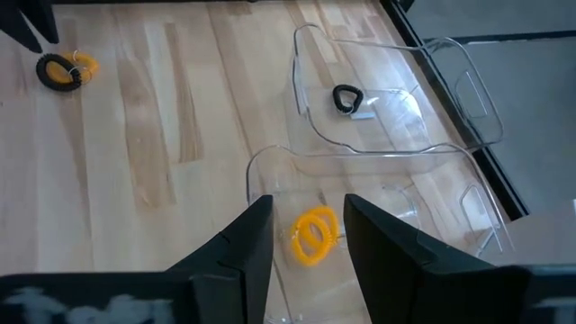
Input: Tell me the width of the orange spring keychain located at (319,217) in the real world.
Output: 7.0 cm.
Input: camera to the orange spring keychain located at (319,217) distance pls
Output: 34.8 cm.
